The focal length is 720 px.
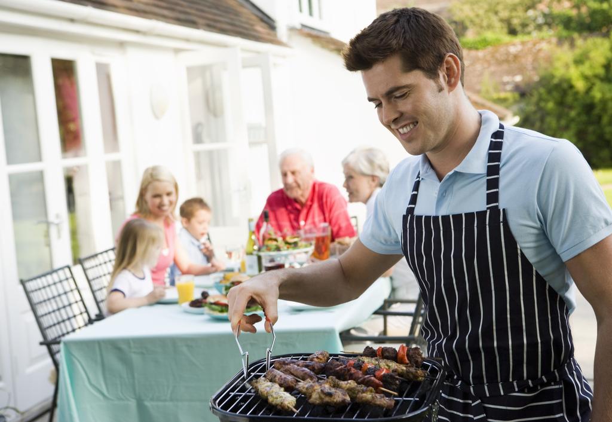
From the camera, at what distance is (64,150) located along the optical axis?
5383mm

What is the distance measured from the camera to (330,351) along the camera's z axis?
2.94 metres

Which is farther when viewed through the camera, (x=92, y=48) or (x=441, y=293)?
(x=92, y=48)

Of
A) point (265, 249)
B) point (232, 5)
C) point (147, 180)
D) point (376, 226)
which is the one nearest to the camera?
point (376, 226)

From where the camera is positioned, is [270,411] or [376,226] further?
[376,226]

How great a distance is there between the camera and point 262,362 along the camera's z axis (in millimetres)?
1813

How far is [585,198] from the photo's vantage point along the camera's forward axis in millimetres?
1526

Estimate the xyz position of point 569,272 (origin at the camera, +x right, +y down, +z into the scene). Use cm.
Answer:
(59, 14, 161)

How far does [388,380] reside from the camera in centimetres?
160

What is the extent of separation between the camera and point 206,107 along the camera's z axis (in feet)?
23.5

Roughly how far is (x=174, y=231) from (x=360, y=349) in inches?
60.9

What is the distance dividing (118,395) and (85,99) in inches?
123

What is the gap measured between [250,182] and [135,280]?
3.84m

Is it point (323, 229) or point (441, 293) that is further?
point (323, 229)

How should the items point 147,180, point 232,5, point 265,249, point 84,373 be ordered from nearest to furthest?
point 84,373 < point 265,249 < point 147,180 < point 232,5

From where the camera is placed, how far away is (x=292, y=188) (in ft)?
18.4

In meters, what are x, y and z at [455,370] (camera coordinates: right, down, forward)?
(0.36, 0.39, 1.76)

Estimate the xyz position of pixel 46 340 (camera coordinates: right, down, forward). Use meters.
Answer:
(-1.33, 0.66, 3.69)

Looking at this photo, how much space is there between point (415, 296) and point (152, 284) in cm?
169

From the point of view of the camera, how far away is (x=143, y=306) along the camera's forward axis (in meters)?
3.66

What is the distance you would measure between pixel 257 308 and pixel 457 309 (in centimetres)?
168

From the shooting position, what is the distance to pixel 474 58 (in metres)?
22.6

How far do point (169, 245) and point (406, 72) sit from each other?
3.60m
